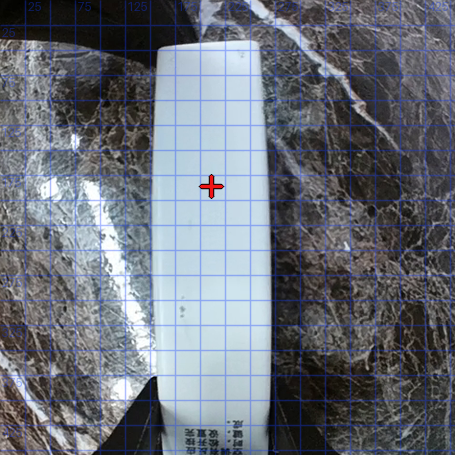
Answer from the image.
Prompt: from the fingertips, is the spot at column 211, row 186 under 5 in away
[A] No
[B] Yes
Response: [B] Yes

